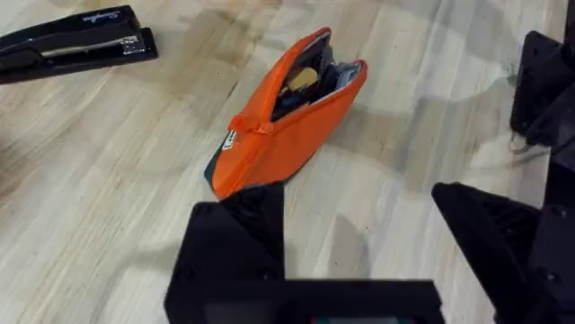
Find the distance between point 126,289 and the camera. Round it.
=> The depth is 33cm.
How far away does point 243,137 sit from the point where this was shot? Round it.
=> 32cm, roughly.
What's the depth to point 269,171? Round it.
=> 34cm, roughly.
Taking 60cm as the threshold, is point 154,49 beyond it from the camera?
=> No.
